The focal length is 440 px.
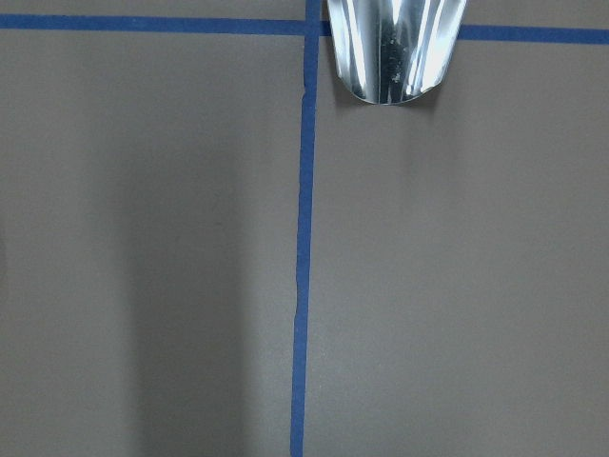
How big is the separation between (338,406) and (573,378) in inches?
6.89

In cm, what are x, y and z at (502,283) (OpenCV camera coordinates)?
(14.2, 4.1, 31.8)

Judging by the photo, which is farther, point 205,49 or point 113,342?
point 113,342

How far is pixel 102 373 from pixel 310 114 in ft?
0.813

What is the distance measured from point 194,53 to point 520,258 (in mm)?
272

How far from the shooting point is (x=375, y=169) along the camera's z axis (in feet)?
1.019

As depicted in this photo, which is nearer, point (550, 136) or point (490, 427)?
point (550, 136)

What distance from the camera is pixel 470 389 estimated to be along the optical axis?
0.327 m

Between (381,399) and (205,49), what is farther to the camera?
(381,399)

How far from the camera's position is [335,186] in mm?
313

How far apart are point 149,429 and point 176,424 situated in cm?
2.1

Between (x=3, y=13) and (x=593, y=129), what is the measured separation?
1.371 ft

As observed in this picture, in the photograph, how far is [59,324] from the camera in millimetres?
329

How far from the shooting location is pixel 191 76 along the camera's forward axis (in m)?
0.307

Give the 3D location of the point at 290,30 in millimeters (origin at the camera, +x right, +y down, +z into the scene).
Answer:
(-10, -134, 301)

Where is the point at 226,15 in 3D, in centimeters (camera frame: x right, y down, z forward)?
(-5.4, -14.5, 30.1)

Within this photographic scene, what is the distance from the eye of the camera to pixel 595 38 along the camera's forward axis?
0.971 ft

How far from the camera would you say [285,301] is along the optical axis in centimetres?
32.3

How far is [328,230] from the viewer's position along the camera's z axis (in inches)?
12.46

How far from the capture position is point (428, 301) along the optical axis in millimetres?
320

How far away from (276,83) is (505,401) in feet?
0.940
